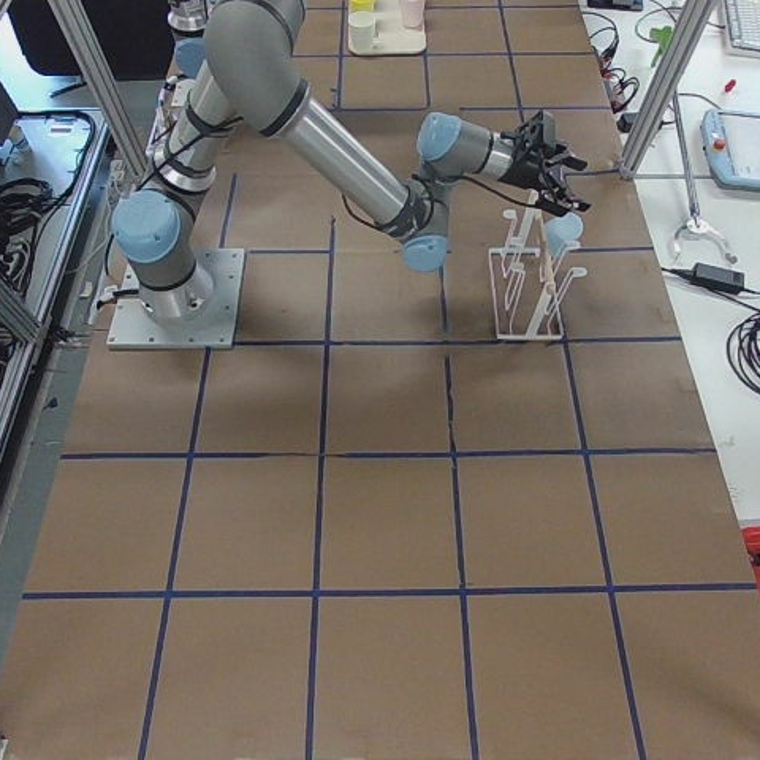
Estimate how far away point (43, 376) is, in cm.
207.3
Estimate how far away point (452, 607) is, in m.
0.93
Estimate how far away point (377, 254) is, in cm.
129.7
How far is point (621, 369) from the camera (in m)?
1.15
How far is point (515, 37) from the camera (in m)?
1.70
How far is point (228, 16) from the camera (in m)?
0.74
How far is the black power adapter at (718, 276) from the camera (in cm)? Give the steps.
Endpoints: (693, 269), (744, 282)
Physical size ~ 11.3 cm
Apparent size = sqrt((744 - 693)**2 + (282 - 269)**2) = 53 px
Focal length ~ 580 px
Depth = focal length * physical size / apparent size = 580 * 11.3 / 53 = 123.7 cm
